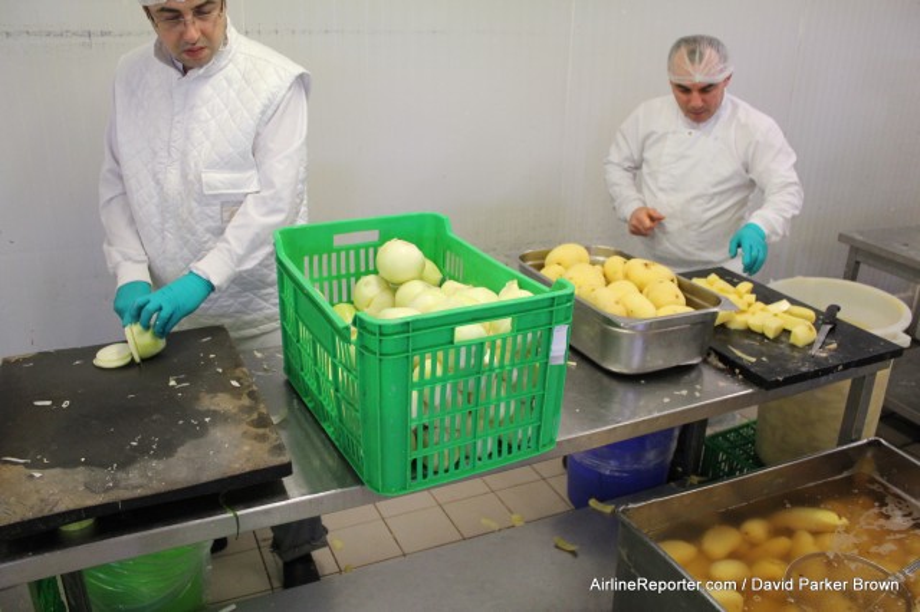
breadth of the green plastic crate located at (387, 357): 45 centimetres
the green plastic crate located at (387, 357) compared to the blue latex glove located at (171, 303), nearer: the green plastic crate
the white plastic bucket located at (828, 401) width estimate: 53 centimetres
